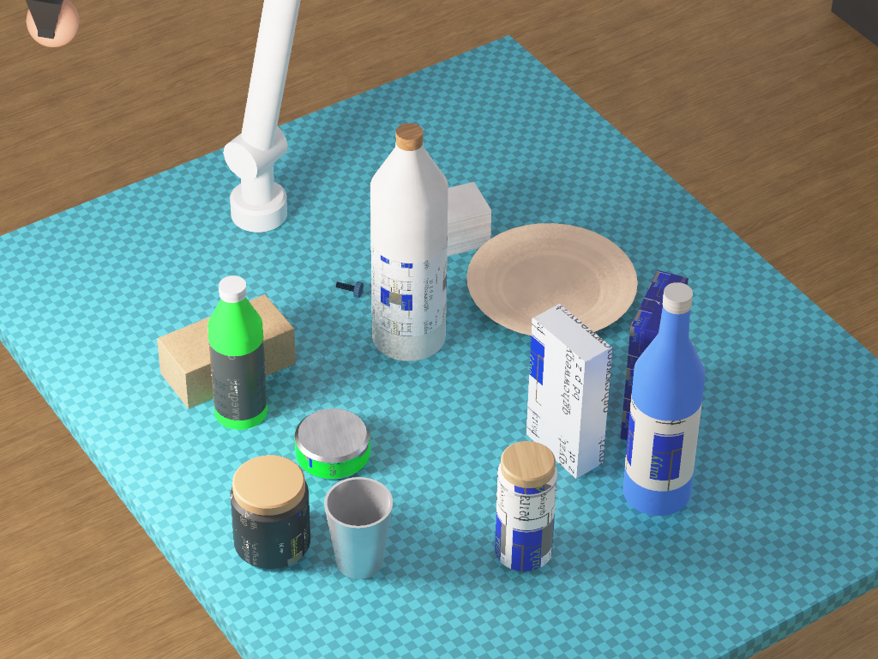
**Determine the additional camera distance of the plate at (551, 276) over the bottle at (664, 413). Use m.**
0.39

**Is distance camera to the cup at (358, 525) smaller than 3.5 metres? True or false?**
true

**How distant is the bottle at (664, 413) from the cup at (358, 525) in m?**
0.35

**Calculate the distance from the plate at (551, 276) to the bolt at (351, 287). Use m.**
0.25

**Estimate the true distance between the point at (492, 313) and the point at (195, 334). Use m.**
0.36

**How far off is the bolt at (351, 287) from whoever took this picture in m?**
2.86

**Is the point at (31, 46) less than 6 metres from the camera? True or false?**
true

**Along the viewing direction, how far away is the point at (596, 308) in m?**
2.85

